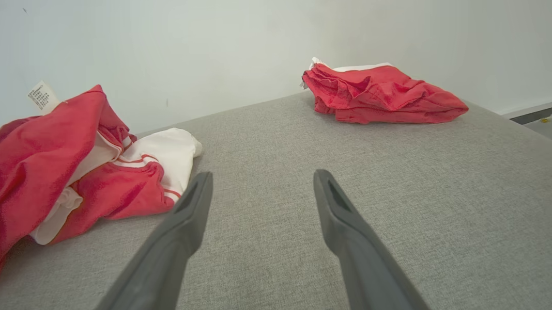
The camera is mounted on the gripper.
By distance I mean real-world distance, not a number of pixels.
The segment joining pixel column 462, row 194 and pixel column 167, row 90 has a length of 583 mm.
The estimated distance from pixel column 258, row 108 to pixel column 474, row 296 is 373 mm.
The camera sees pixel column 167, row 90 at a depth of 588 mm.
